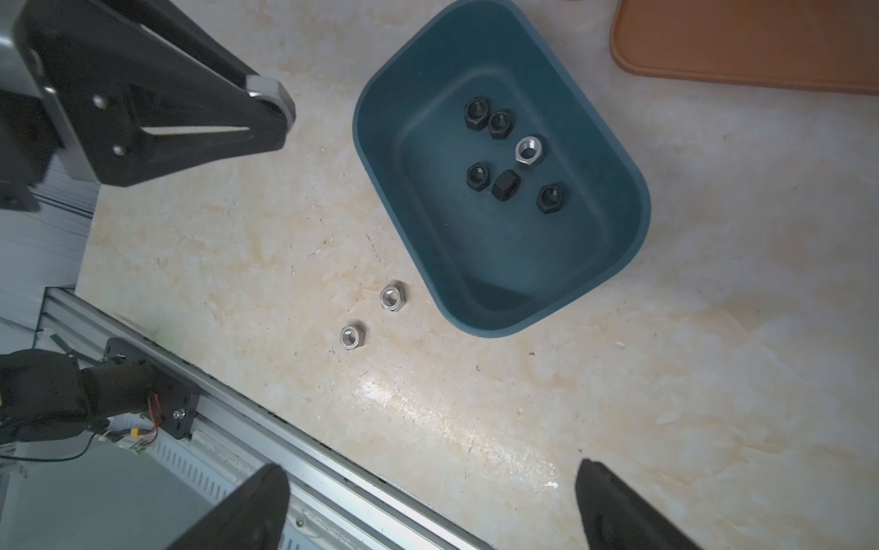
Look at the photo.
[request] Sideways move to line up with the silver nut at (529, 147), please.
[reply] right: 87mm
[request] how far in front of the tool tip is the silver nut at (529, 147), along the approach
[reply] 250mm
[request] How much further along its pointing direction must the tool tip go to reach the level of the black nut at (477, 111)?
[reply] 281mm
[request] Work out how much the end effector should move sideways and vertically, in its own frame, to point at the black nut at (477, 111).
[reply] right: 41mm, up: 101mm
